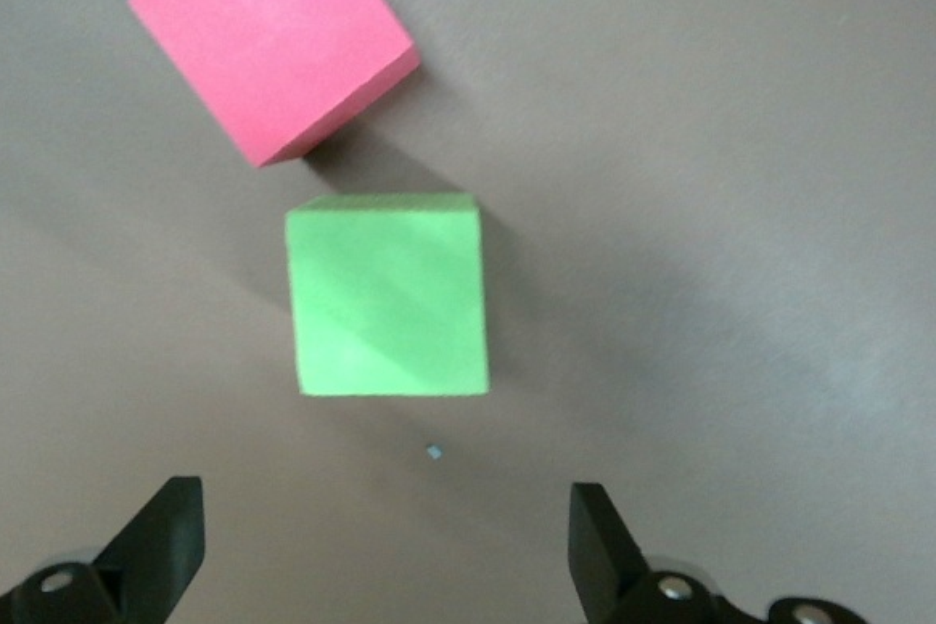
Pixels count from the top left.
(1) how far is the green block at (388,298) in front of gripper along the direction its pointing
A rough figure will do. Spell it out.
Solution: Thirty-three millimetres.
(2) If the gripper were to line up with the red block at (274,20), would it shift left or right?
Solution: Left.
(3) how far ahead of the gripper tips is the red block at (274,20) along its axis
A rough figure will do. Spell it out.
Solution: Twenty-one millimetres.
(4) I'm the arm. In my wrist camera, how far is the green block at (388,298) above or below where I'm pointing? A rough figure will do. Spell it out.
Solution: Up fifty-three millimetres.
